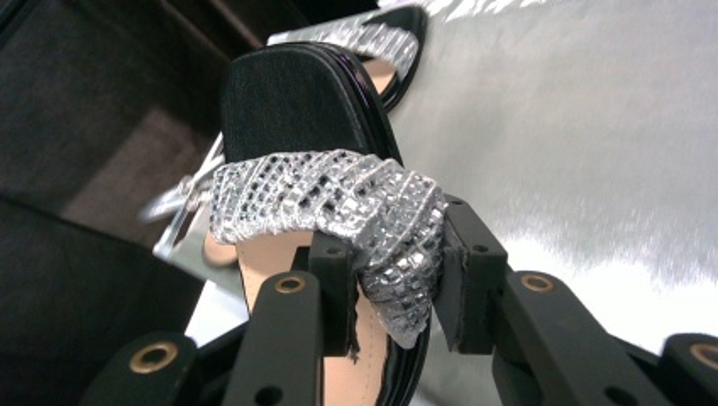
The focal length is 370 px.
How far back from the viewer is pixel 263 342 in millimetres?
55

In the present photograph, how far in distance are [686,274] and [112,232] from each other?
4.373 ft

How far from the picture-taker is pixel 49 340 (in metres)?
1.02

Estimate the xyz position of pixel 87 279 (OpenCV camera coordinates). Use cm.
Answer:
(-80.5, 23.0, 108.4)

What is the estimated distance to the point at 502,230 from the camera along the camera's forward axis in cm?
18.2

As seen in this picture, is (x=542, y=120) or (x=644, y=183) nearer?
(x=644, y=183)

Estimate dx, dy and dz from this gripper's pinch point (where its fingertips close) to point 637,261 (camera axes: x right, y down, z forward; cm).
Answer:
(10.2, 1.7, 3.3)

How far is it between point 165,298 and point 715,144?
1.43m

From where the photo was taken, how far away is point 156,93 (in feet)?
3.80

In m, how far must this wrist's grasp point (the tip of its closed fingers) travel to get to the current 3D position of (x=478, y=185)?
0.10

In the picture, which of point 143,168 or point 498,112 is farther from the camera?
point 143,168

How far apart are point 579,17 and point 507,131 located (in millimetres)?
80

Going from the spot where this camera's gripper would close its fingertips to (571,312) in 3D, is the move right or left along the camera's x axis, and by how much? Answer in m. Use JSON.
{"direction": "right", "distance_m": 0.027}

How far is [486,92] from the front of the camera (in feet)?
0.74

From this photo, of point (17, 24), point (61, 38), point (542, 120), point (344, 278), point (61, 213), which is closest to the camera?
point (344, 278)

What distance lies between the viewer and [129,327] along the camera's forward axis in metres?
1.19

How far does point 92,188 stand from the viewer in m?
1.07

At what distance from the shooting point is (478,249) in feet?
0.25

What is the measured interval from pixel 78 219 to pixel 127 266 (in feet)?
0.67

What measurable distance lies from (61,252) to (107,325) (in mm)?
266

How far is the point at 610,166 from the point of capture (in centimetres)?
16.6

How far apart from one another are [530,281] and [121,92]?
1.29 m

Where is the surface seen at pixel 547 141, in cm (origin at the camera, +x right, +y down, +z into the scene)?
(9.7, -3.2, 18.9)

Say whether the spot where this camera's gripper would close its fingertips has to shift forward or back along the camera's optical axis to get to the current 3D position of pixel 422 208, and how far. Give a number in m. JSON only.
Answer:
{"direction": "back", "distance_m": 0.021}

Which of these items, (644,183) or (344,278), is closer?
(344,278)

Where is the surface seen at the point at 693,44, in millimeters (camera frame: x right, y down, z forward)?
(155, -73, 169)

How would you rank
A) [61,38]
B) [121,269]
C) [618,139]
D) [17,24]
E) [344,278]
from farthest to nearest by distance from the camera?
[121,269], [61,38], [17,24], [618,139], [344,278]
